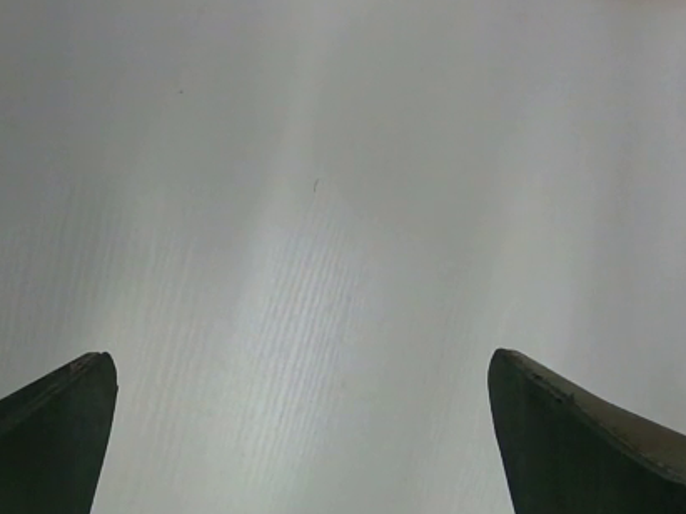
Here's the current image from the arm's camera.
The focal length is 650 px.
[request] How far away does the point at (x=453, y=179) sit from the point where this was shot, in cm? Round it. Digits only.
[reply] 39
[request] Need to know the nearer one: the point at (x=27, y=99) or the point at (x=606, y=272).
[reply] point at (x=27, y=99)
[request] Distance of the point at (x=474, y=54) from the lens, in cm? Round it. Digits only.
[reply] 39
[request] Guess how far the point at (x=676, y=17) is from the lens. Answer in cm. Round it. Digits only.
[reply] 45
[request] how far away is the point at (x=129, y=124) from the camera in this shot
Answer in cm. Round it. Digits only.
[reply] 31
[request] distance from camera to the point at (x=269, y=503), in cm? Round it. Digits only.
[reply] 37
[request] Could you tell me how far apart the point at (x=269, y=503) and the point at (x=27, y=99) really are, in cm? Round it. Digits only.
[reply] 25
